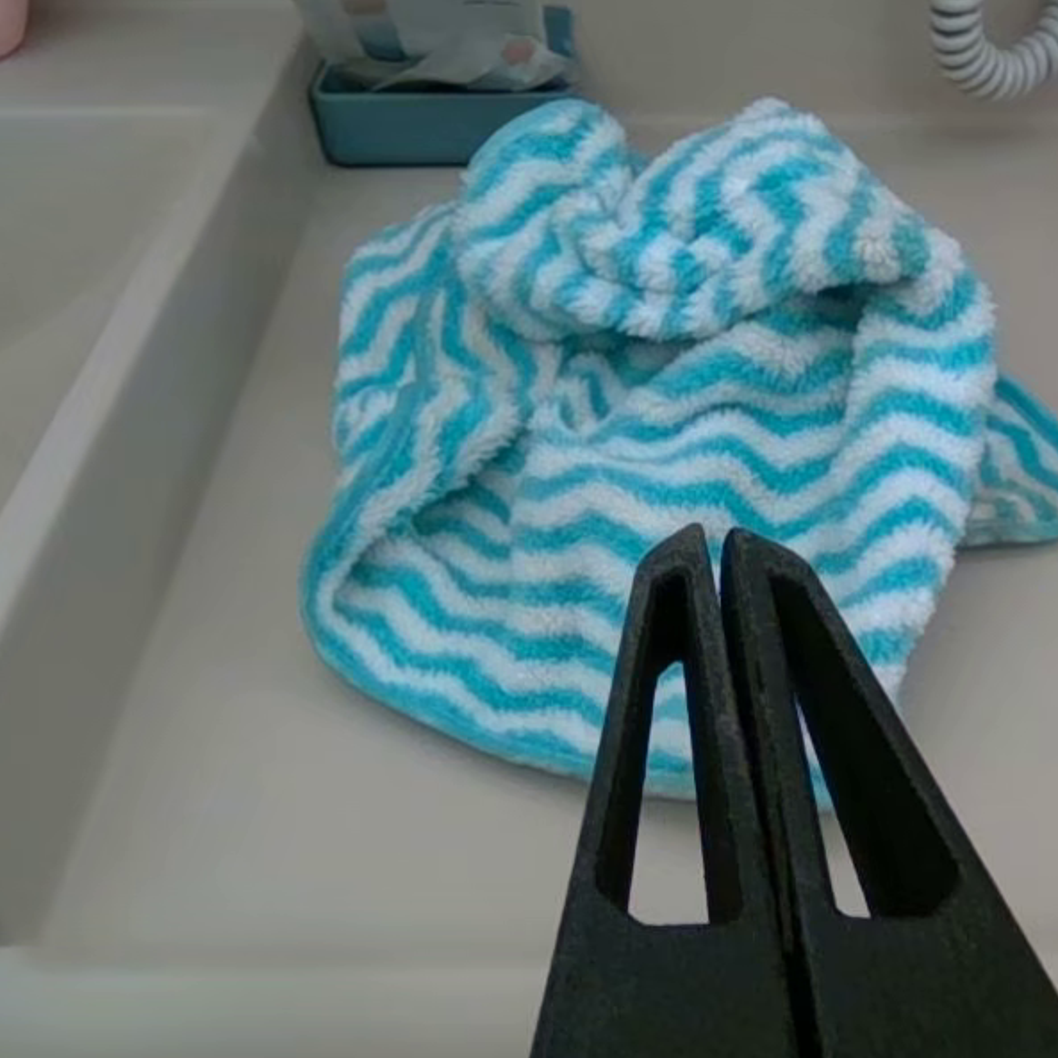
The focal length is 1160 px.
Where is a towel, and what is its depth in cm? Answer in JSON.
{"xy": [666, 341], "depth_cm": 33.8}
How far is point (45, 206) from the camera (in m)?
0.437
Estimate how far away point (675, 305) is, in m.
0.318
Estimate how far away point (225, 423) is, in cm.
38.4
